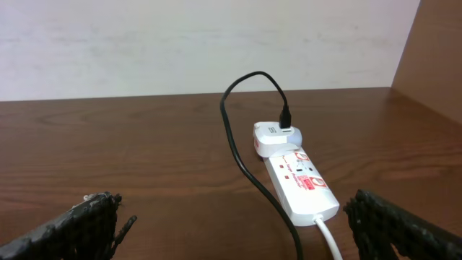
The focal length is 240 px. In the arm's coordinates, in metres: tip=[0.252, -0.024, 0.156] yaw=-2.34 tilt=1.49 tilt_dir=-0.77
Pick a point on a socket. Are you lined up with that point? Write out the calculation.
Socket: pixel (299, 181)
Going straight down, the gripper lands: below the picture
Error right in the picture ≈ 0.092 m
Error up in the picture ≈ 0.171 m
Picture right, in the arm's axes = (cos(yaw), sin(yaw)) = (cos(-2.34), sin(-2.34)) = (-0.696, -0.718)
Picture up, in the arm's axes = (-sin(yaw), cos(yaw)) = (0.718, -0.696)
Move = error right · picture right + error up · picture up = 0.092 · (-0.696, -0.718) + 0.171 · (0.718, -0.696) = (0.059, -0.185) m
Target = tip + move = (0.252, -0.024) + (0.059, -0.185) = (0.311, -0.209) m
Length of the move = √(0.059² + (-0.185)²) = 0.194 m
Lined up (within 0.02 m)? 0.194 ≥ 0.02, so no
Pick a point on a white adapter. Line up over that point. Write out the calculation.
White adapter: pixel (278, 137)
Going straight down, the gripper lands: below the picture
Error right in the picture ≈ 0.070 m
Error up in the picture ≈ 0.229 m
Picture right, in the arm's axes = (cos(yaw), sin(yaw)) = (cos(-2.34), sin(-2.34)) = (-0.696, -0.718)
Picture up, in the arm's axes = (-sin(yaw), cos(yaw)) = (0.718, -0.696)
Move = error right · picture right + error up · picture up = 0.070 · (-0.696, -0.718) + 0.229 · (0.718, -0.696) = (0.116, -0.210) m
Target = tip + move = (0.252, -0.024) + (0.116, -0.210) = (0.368, -0.234) m
Length of the move = √(0.116² + (-0.210)²) = 0.240 m
Lined up to begin with (within 0.02 m)? 0.240 ≥ 0.02, so no
